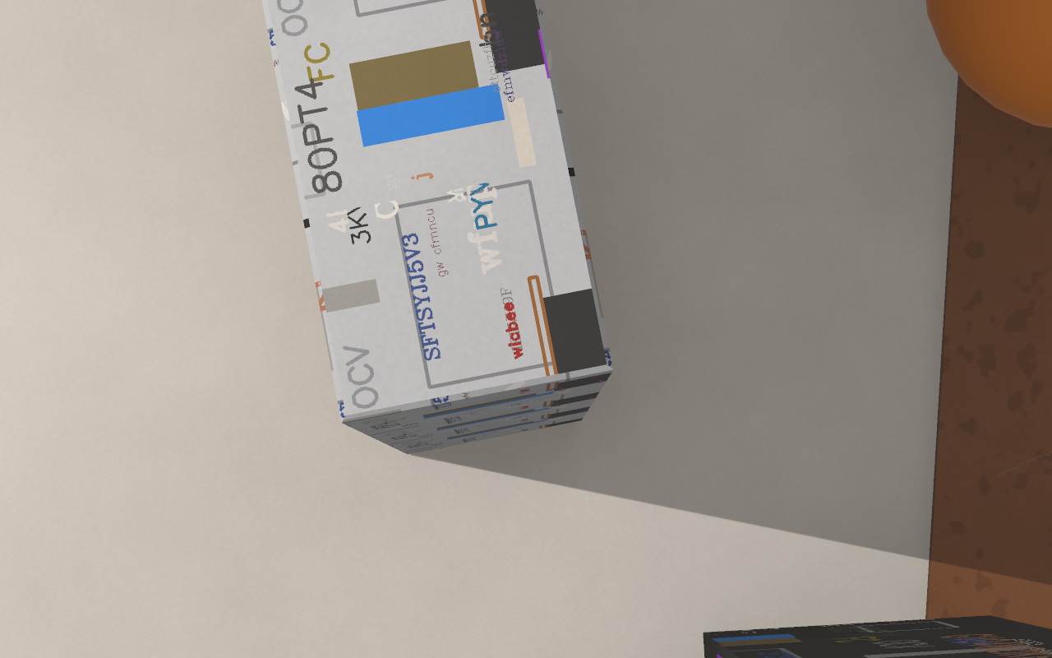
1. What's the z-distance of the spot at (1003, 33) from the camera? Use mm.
About 433 millimeters.
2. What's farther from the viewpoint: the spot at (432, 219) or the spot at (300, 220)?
The spot at (300, 220).
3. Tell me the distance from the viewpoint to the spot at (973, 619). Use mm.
About 457 millimeters.
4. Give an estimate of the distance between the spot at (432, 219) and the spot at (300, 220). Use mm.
About 178 millimeters.
